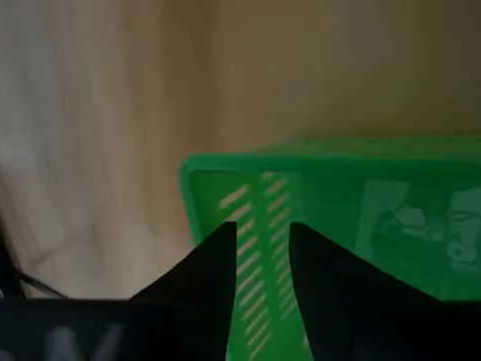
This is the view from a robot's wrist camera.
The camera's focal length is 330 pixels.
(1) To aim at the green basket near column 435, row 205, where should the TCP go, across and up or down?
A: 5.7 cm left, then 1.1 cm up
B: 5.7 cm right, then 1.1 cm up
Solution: B
